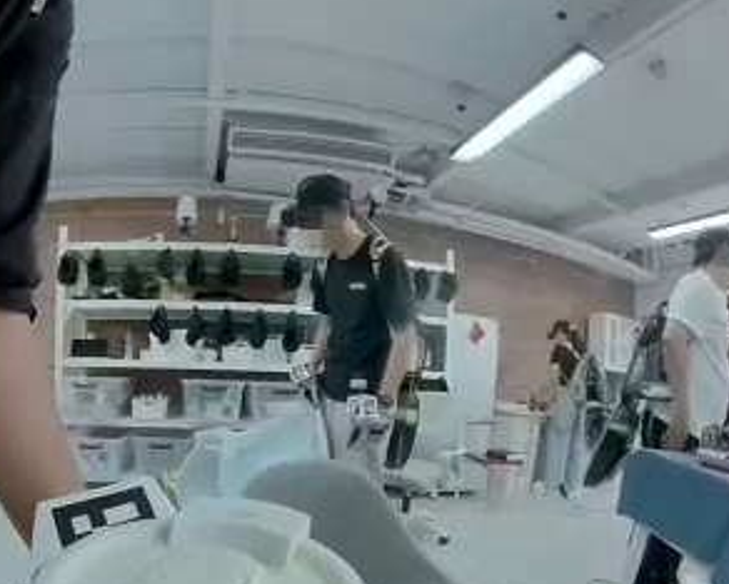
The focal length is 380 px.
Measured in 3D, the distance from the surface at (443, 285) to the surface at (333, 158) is 1.3 meters.
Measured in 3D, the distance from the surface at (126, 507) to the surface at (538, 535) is 3.0 meters.
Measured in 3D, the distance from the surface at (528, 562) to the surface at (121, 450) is 2.8 meters.
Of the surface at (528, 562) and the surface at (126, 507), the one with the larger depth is the surface at (528, 562).
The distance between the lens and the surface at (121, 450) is 2.1 meters.
